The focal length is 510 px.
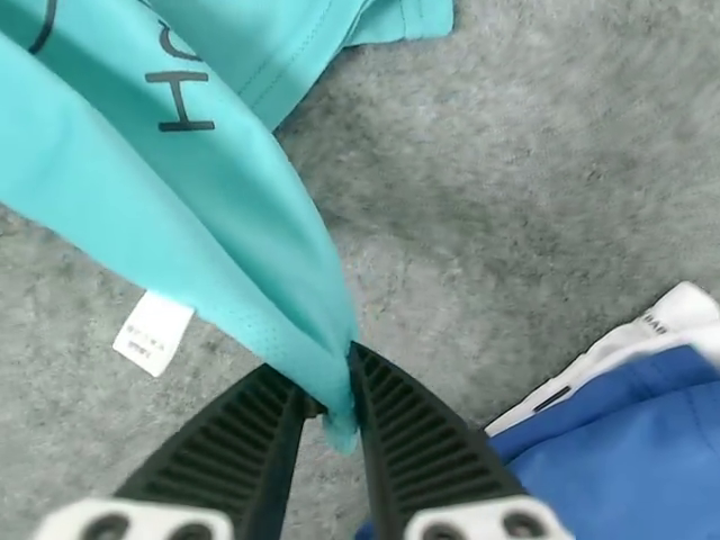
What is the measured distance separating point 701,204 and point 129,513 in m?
0.243

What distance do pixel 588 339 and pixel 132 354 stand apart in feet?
0.648

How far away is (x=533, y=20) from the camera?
197 mm

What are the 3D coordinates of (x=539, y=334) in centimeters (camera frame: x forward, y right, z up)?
(22.8, 7.6, -2.9)

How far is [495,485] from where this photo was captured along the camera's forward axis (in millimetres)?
84

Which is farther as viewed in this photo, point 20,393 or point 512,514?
point 20,393

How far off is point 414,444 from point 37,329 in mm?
173

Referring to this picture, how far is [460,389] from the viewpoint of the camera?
0.229 m

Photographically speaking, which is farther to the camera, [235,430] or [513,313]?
[513,313]

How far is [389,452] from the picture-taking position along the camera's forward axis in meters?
0.093

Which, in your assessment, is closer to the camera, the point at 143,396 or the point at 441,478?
the point at 441,478

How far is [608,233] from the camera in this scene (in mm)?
221

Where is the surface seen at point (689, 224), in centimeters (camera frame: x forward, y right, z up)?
(22.5, 14.1, 2.1)

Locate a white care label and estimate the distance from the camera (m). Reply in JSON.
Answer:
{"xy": [152, 332], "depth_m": 0.203}

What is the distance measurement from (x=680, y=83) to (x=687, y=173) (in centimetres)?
3.8

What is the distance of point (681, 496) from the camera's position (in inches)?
7.80

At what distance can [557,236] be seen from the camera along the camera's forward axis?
0.218 m

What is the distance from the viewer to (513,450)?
214 millimetres
